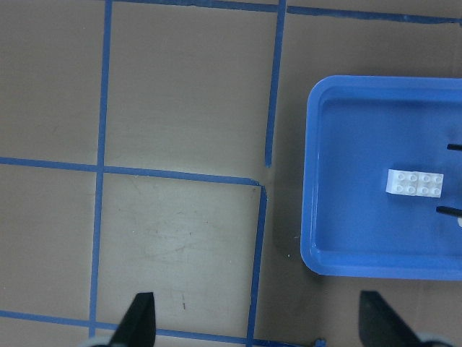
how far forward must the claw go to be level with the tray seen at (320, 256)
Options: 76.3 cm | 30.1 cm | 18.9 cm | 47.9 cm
30.1 cm

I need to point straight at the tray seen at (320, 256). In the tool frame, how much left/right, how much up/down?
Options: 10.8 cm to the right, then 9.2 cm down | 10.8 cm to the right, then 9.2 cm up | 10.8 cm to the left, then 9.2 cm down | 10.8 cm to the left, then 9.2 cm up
10.8 cm to the right, then 9.2 cm down

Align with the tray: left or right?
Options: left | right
right

